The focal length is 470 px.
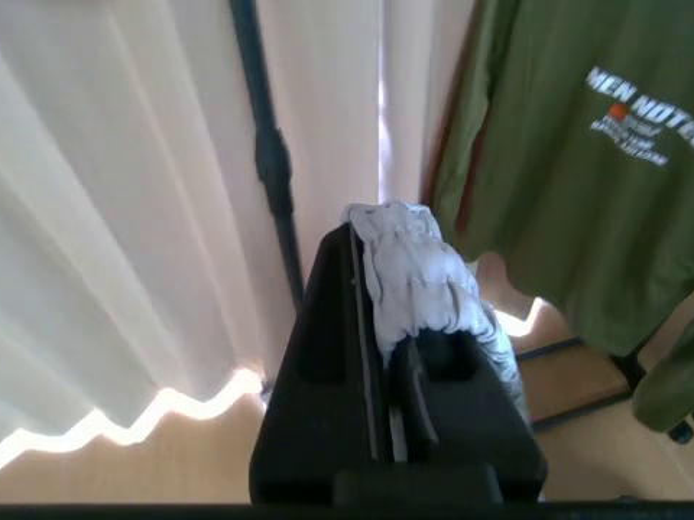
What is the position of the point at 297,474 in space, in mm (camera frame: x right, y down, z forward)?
(-8, 32, 71)

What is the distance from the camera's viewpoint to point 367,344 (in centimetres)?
9.2

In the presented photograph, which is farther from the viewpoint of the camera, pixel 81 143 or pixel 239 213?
pixel 239 213

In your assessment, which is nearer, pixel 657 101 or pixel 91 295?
pixel 657 101

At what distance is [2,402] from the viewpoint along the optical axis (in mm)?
925

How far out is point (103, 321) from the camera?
88.4 cm

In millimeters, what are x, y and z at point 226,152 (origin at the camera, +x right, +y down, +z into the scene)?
(-159, -141, 613)

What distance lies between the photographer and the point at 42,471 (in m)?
1.08

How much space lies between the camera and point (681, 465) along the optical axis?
3.293 ft

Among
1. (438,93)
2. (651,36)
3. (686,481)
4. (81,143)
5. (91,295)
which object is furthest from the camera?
(686,481)

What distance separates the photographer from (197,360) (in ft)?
3.25

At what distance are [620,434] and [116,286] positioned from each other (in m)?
1.08

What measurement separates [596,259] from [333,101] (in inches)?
16.46

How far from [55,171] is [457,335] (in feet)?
2.02

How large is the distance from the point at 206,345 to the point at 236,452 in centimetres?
28.9

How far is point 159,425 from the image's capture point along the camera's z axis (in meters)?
1.14

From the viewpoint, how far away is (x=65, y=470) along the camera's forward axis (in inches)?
42.50

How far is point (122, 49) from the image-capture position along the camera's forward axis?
52.2 centimetres

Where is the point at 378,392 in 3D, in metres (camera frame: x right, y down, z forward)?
(0.005, 0.023, 0.085)

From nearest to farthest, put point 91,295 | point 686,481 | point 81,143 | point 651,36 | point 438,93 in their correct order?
point 651,36 < point 81,143 < point 438,93 < point 91,295 < point 686,481

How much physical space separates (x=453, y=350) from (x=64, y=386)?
3.490 feet

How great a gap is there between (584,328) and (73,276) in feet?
2.75

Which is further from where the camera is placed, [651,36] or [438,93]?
[438,93]
